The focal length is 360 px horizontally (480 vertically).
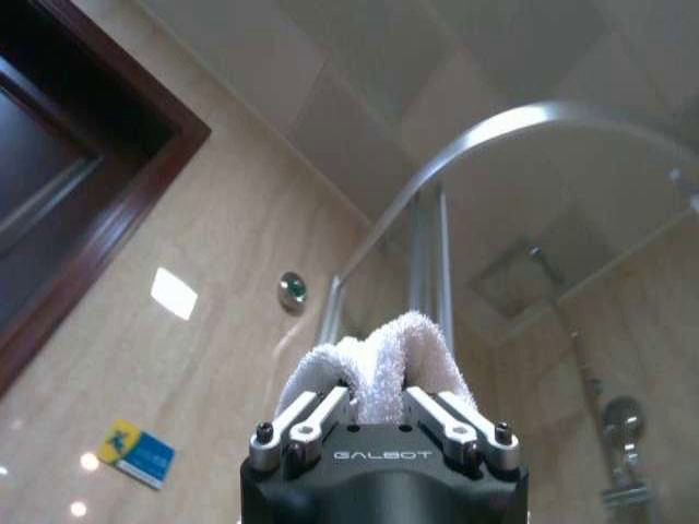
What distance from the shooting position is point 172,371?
2.459 feet

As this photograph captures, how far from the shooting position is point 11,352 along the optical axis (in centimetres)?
59.8

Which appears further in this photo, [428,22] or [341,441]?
[428,22]

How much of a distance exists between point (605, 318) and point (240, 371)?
1.219 m

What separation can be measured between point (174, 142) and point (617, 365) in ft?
4.794

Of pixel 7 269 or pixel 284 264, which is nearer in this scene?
pixel 7 269

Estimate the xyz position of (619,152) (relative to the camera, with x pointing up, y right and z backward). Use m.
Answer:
(0.272, 0.834, -1.098)

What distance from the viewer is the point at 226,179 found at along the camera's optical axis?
1.091 metres

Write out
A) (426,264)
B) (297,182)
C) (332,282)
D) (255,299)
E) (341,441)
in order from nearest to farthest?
(341,441), (426,264), (255,299), (332,282), (297,182)

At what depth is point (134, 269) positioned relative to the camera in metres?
0.803

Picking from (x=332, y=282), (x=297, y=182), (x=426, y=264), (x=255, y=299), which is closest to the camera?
(x=426, y=264)

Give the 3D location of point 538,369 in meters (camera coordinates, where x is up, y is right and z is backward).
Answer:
(-0.294, 0.721, -1.366)

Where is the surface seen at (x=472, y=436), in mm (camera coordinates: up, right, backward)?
(-43, 41, -120)

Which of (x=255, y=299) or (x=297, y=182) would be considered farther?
(x=297, y=182)

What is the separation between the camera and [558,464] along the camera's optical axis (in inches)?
44.98

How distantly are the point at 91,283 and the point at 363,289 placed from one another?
2.256ft

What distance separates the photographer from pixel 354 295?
1.098 m

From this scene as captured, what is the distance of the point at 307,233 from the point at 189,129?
0.429m

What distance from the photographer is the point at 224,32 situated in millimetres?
1157

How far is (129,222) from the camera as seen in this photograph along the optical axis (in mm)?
840

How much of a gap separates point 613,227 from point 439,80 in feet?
2.363

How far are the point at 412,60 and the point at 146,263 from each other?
856 mm

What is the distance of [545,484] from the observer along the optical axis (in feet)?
3.779
